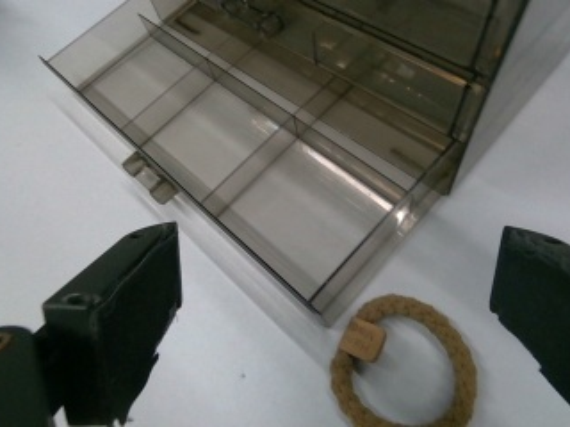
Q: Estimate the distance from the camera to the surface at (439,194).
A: 18.1 centimeters
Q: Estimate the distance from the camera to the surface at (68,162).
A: 23.5 centimeters
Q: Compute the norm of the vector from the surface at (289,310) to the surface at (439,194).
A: 8.9 centimeters
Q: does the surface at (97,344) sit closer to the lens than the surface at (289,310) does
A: Yes
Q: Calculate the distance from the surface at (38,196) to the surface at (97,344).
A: 20.2 centimeters
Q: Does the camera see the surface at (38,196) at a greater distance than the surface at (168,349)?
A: Yes
